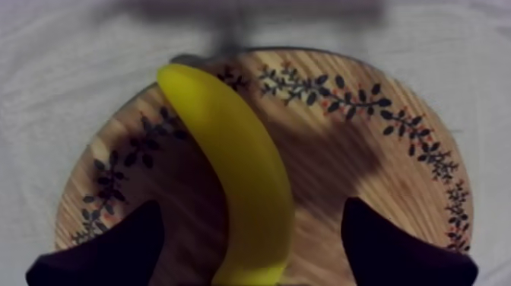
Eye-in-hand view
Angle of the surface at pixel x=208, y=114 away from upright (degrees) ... 80
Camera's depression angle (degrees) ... 79
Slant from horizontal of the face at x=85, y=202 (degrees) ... 4
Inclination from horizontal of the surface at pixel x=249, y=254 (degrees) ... 27
